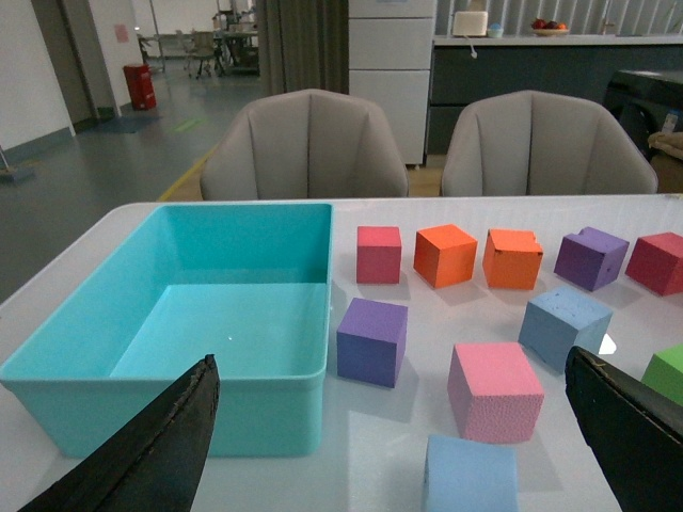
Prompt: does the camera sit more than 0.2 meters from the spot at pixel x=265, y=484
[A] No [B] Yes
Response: B

